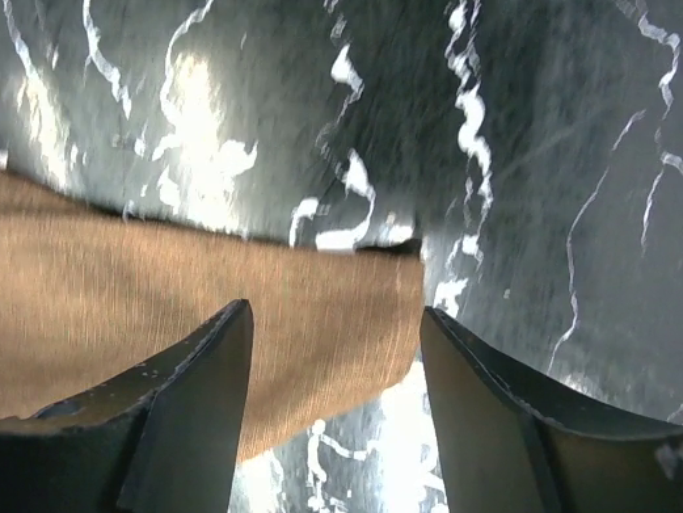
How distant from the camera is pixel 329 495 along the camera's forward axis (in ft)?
0.793

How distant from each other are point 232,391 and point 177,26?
107 millimetres

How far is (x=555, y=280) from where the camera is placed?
0.589ft

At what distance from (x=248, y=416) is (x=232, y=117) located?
0.372 ft

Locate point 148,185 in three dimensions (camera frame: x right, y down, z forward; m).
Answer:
(-0.067, -0.024, 0.176)

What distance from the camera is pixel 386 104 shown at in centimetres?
15.7

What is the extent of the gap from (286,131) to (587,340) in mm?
132

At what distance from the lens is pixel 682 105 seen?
15.0 cm

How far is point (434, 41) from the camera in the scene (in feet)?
0.484

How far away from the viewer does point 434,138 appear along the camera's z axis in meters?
0.160

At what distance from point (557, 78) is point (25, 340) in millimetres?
206

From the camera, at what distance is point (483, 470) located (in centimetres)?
8.5

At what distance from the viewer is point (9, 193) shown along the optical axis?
0.588ft

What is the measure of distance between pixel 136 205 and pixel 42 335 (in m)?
0.064

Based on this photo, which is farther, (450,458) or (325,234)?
(325,234)

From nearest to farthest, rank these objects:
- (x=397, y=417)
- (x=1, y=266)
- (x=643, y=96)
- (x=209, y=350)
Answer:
(x=209, y=350)
(x=643, y=96)
(x=1, y=266)
(x=397, y=417)

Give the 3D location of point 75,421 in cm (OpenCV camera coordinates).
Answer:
(-3.6, 2.2, 6.8)

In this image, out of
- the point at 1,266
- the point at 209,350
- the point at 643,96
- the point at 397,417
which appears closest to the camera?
the point at 209,350

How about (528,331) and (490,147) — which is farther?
(528,331)

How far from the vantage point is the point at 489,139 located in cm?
15.9

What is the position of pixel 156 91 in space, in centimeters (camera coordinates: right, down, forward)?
(-5.9, -5.2, 16.1)

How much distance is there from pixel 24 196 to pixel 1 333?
54mm

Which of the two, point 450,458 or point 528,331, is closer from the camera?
point 450,458
